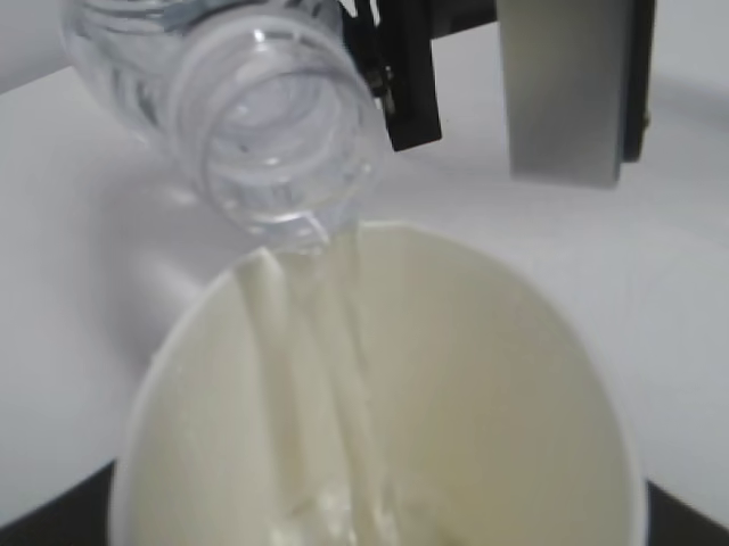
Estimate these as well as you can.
depth of the spot at column 38, row 458
Answer in centimeters.
~18.9 cm
Depth estimate for the spot at column 723, row 415, please. Answer in centimeters.
~20.0 cm
Please estimate how far the spot at column 705, row 279 lies from the spot at column 11, row 487. Answer in centimeters.
~27.8 cm
Please give distance of the spot at column 723, row 415 from the spot at column 476, row 85. Answer in centimeters.
~24.4 cm
Depth reading at the spot at column 574, row 320 (centimeters)?
~23.0 cm
Taking 9.1 cm as the threshold, is the spot at column 11, row 487 beyond it from the camera? (Y/N)
Y
Along the viewing direction, how far away is the spot at column 72, row 296 (centimeters)?
~24.1 cm
